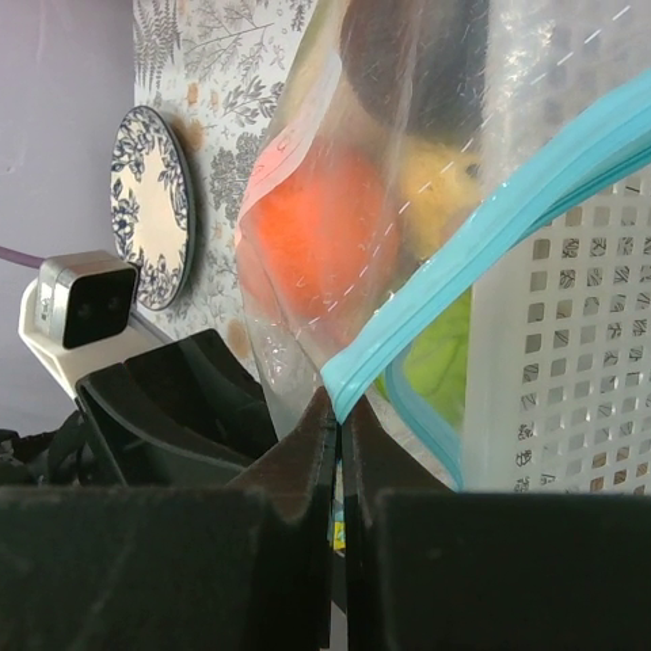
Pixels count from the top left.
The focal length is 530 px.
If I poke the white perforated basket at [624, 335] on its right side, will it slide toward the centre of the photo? Yes.
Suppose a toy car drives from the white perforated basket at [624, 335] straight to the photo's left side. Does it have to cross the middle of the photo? Yes.
